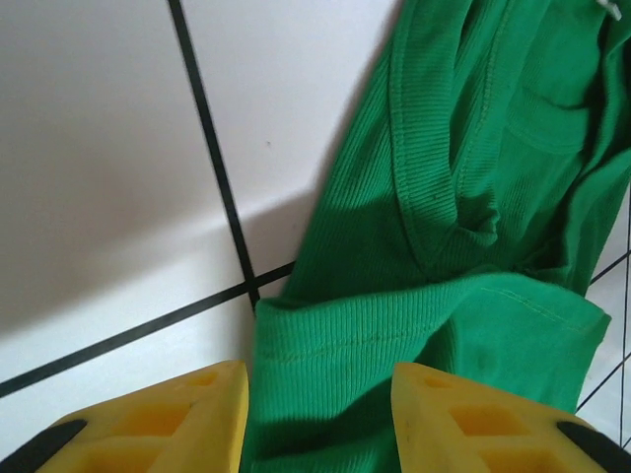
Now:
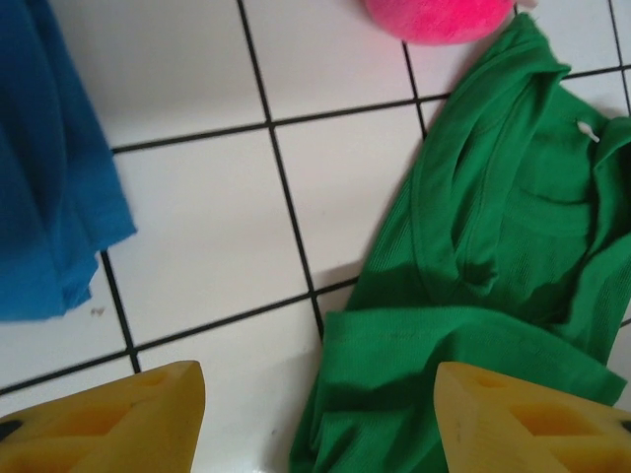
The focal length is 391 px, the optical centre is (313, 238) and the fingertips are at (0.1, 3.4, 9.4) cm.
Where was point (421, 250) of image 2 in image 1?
[405, 179]
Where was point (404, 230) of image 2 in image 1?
[381, 146]
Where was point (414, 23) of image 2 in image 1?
out of view
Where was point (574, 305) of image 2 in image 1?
[567, 239]
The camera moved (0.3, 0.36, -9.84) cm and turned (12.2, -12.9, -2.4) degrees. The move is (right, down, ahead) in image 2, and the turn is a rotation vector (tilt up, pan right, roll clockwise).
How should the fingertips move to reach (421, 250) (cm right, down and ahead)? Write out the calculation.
Same point in image 1: (405, 179)
Lens distortion: small
With the camera's turn undone = (405, 179) rotated by (-12.2, 12.9, 2.4) degrees = (505, 268)
Parallax in x = 505 - 421 = 84 px
Pixels from centre = 505 - 313 = 192 px
Depth = (focal length · move right - pixels from centre · move ahead) / parallax = (391 · 0.3 - 192 · (-9.84)) / 84 = (117.3 - (-1889.28)) / 84 = 2006.58 / 84 = 23.9 cm
Right of the camera = (x - centre x) · depth / focal length = (421 - 313) · 23.9 / 391 = 6.6 cm
Down from the camera = (y - centre y) · depth / focal length = (250 - 238) · 23.9 / 391 = 0.7 cm
From the fingertips = (right, down, depth) - fingertips = (6.6, 0.7, 23.9) - (0.1, 3.4, 9.4) = (6.5, -2.7, 14.5) cm
Would closing now pinch that exact spot? no
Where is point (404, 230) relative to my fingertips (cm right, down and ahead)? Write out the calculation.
Same point in image 1: (381, 146)
Lens distortion: small
With the camera's turn undone = (381, 146) rotated by (-12.2, 12.9, 2.4) degrees = (476, 233)
Parallax in x = 476 - 404 = 72 px
Pixels from centre = 476 - 313 = 163 px
Depth = (focal length · move right - pixels from centre · move ahead) / parallax = (391 · 0.3 - 163 · (-9.84)) / 72 = (117.3 - (-1603.92)) / 72 = 1721.22 / 72 = 23.9 cm
Right of the camera = (x - centre x) · depth / focal length = (404 - 313) · 23.9 / 391 = 5.6 cm
Down from the camera = (y - centre y) · depth / focal length = (230 - 238) · 23.9 / 391 = -0.5 cm
From the fingertips = (right, down, depth) - fingertips = (5.6, -0.5, 23.9) - (0.1, 3.4, 9.4) = (5.5, -3.9, 14.5) cm
Would closing now pinch that exact spot? no
